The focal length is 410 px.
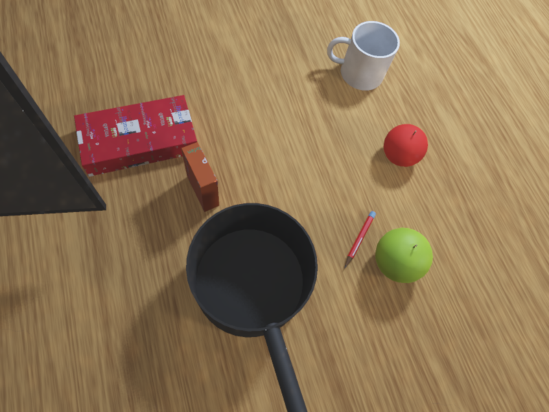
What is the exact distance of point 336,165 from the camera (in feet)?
2.348

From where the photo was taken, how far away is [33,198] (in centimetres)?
49.0

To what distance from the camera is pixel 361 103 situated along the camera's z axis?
774 millimetres

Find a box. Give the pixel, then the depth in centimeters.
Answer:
(134, 134), 65.9 centimeters

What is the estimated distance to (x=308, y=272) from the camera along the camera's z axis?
1.917ft

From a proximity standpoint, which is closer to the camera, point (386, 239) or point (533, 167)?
point (386, 239)

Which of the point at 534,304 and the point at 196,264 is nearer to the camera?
the point at 196,264

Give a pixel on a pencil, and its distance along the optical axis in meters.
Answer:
(360, 237), 0.656 meters

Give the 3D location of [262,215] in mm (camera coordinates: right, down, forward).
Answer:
(-17, 14, 599)

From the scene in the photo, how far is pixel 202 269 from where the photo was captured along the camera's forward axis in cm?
61.8

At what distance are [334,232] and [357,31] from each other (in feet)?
1.212

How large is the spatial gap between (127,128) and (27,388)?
39.1 centimetres

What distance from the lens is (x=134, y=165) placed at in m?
0.673

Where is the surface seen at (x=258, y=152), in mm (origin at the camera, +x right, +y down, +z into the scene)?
(-28, -91, 711)

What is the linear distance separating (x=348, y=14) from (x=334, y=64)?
0.467 feet

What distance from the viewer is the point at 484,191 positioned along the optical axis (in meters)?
0.722

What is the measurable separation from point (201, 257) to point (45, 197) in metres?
0.223

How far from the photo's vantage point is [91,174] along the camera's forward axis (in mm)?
659

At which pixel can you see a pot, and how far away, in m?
(254, 279), 0.619 m

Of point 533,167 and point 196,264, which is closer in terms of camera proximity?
point 196,264
